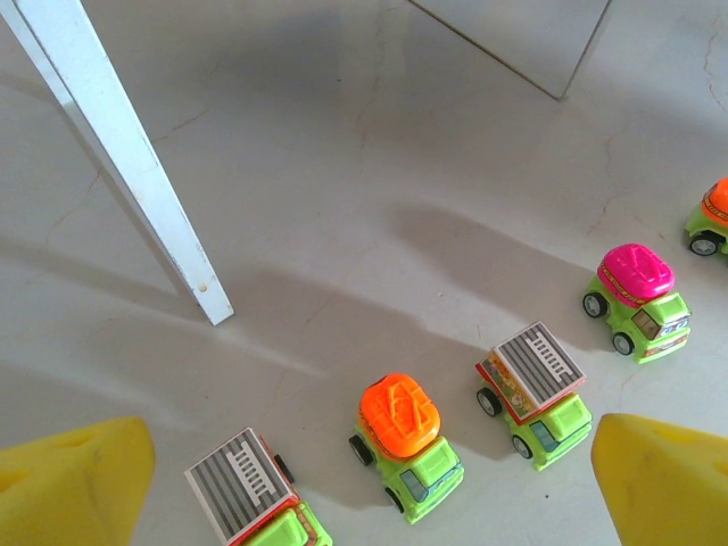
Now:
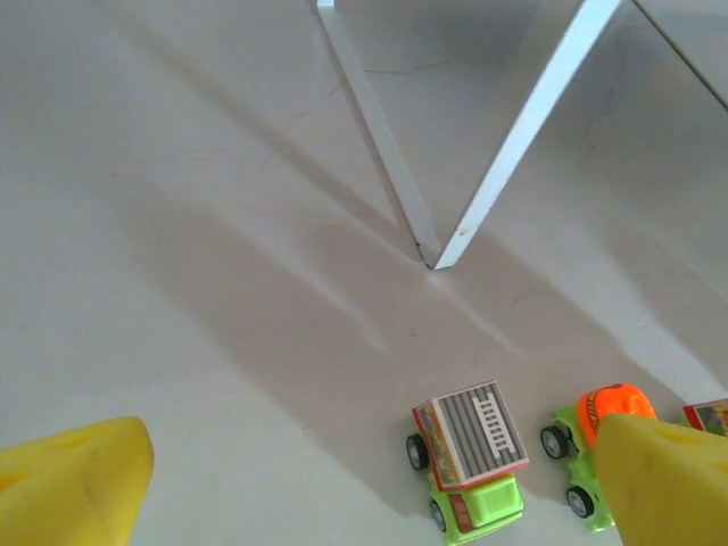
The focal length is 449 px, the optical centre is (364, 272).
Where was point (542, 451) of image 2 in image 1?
[356, 461]
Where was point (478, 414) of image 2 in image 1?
[233, 468]
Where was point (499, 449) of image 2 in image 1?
[259, 495]
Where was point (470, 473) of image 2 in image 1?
[231, 533]
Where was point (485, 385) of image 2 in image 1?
[237, 436]
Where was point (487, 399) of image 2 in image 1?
[241, 450]
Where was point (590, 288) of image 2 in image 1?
[382, 279]
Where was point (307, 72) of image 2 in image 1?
[62, 174]
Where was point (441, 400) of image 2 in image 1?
[194, 470]
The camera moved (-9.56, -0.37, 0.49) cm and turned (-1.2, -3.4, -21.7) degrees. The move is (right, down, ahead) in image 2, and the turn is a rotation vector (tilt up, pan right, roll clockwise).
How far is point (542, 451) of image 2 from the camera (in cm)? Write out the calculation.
Match in image 1: (356, 461)
Lens distortion: small
With the camera's turn undone = (356, 461) rotated by (1.2, 3.4, 21.7) degrees = (315, 438)
Parallax in x = 315 − 542 = -227 px
Pixels from centre = 315 − 364 = -49 px
Depth = (focal length × move right − pixels from centre × move ahead) ÷ parallax = (449 × (-9.56) − (-49) × 0.49) ÷ (-227) = (-4292.44 − (-24.01)) ÷ (-227) = -4268.43 ÷ (-227) = 18.8 cm
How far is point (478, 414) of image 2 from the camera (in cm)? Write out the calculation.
Match in image 1: (233, 468)
Lens distortion: small
With the camera's turn undone = (233, 468) rotated by (1.2, 3.4, 21.7) degrees = (202, 398)
Parallax in x = 202 − 478 = -276 px
Pixels from centre = 202 − 364 = -162 px
Depth = (focal length × move right − pixels from centre × move ahead) ÷ parallax = (449 × (-9.56) − (-162) × 0.49) ÷ (-276) = (-4292.44 − (-79.38)) ÷ (-276) = -4213.06 ÷ (-276) = 15.3 cm
